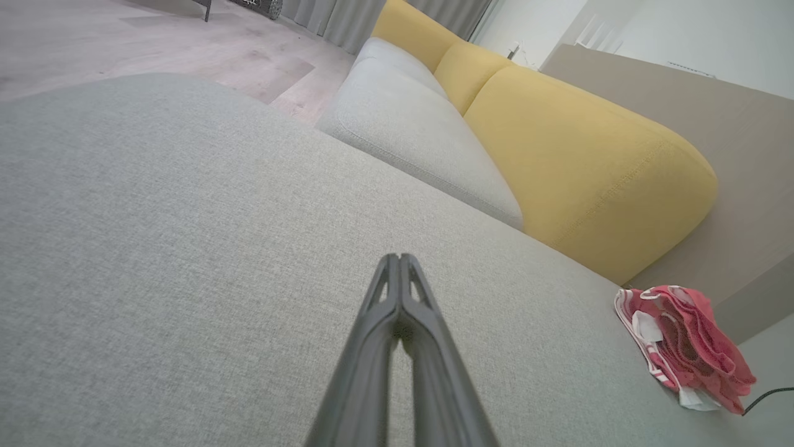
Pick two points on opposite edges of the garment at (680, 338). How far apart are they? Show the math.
Real span ~ 18.3 cm
Edges: (650, 288), (722, 407)
Span in pixels = sqrt((722 - 650)**2 + (407 - 288)**2) = 139 px
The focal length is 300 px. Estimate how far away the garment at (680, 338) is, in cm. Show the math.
Distance = focal length * real span / span in pixels = 300 * 18.3 / 139 = 39.5 cm
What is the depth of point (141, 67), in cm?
102.4
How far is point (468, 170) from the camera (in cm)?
74.3
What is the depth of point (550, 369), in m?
0.286
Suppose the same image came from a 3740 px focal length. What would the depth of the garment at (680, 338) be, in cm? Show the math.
Distance = focal length * real span / span in pixels = 3740 * 18.3 / 139 = 492.4 cm
